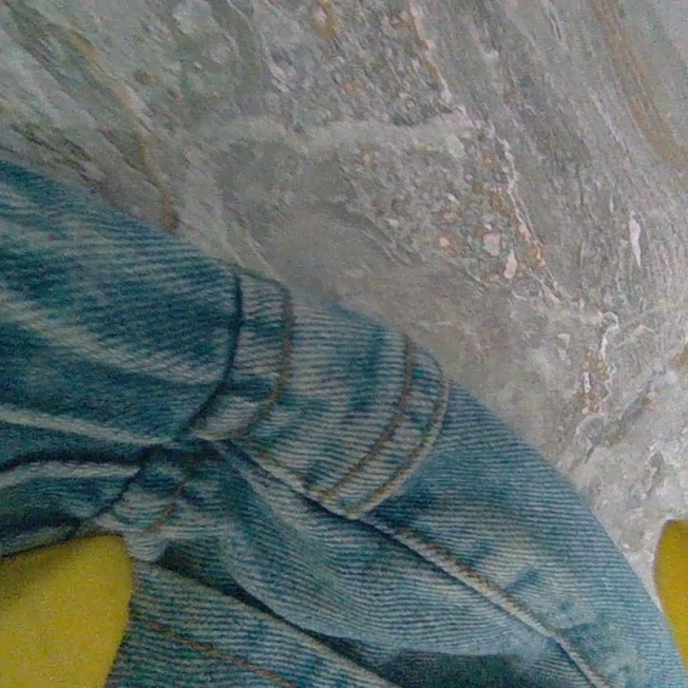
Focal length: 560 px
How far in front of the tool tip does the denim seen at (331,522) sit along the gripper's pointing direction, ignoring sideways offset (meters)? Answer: Close to 0.008 m.
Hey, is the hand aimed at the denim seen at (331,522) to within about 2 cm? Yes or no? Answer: yes
